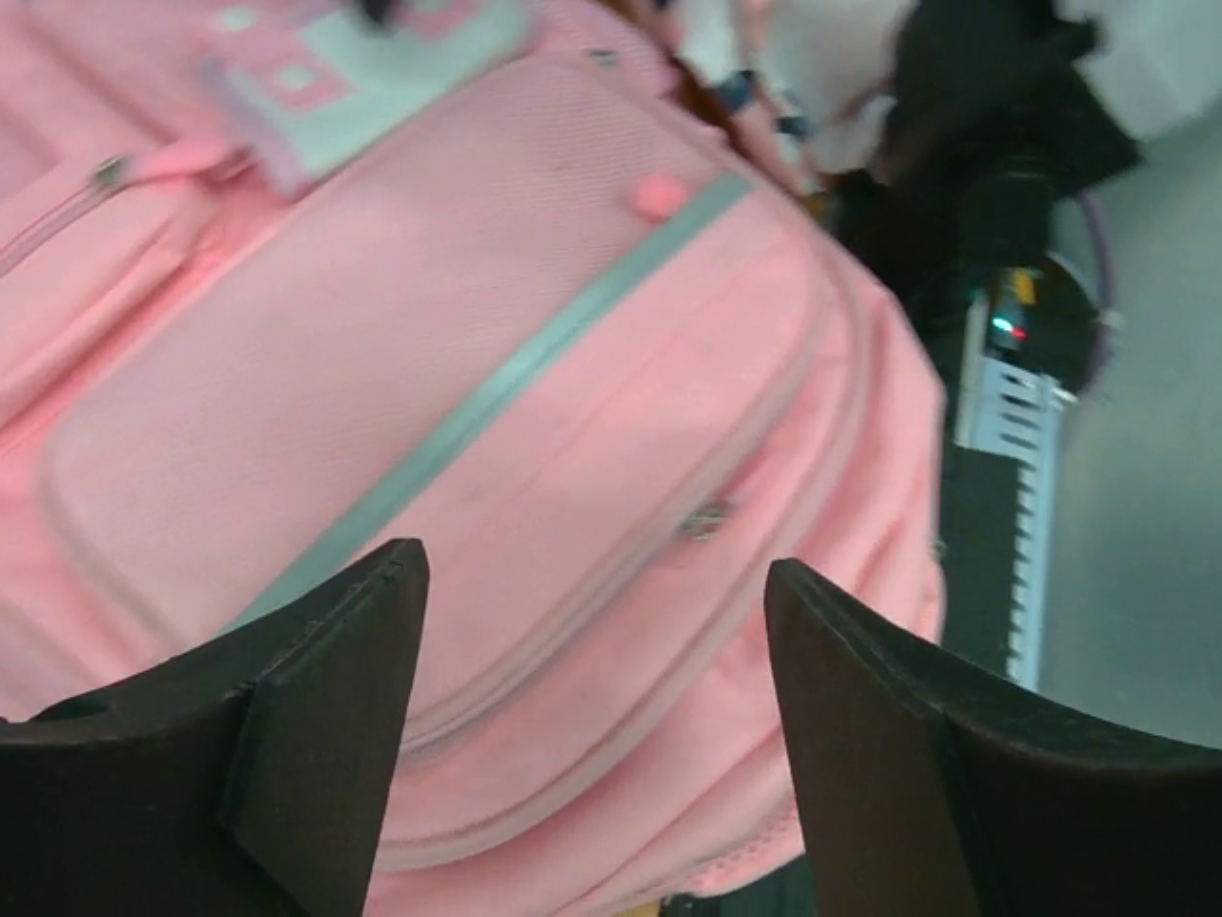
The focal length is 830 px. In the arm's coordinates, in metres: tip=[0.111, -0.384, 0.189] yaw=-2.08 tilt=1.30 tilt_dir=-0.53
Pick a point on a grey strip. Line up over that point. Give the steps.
Grey strip: pixel (377, 507)
Where the gripper would land: (569, 653)
Gap right in the picture ≈ -0.053 m
Gap up in the picture ≈ 0.033 m
Picture right, in the arm's axes = (cos(yaw), sin(yaw)) = (cos(-2.08), sin(-2.08)) = (-0.487, -0.873)
Picture up, in the arm's axes = (-sin(yaw), cos(yaw)) = (0.873, -0.487)
Move = gap right × picture right + gap up × picture up = -0.053 × (-0.487, -0.873) + 0.033 × (0.873, -0.487) = (0.055, 0.030) m
New position = tip + move = (0.111, -0.384) + (0.055, 0.030) = (0.166, -0.354) m
Distance to move = √(0.055² + 0.030²) = 0.063 m
Lined up to begin with (within 0.02 m)? 0.063 ≥ 0.02, so no
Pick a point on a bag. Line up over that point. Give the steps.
Bag: pixel (209, 333)
Where the gripper would land: (569, 653)
Gap right in the picture ≈ -0.105 m
Gap up in the picture ≈ 0.082 m
Picture right, in the arm's axes = (cos(yaw), sin(yaw)) = (cos(-2.08), sin(-2.08)) = (-0.487, -0.873)
Picture up, in the arm's axes = (-sin(yaw), cos(yaw)) = (0.873, -0.487)
Move = gap right × picture right + gap up × picture up = -0.105 × (-0.487, -0.873) + 0.082 × (0.873, -0.487) = (0.123, 0.052) m
New position = tip + move = (0.111, -0.384) + (0.123, 0.052) = (0.234, -0.332) m
Distance to move = √(0.123² + 0.052²) = 0.134 m
Lined up to begin with (within 0.02 m)? 0.134 ≥ 0.02, so no
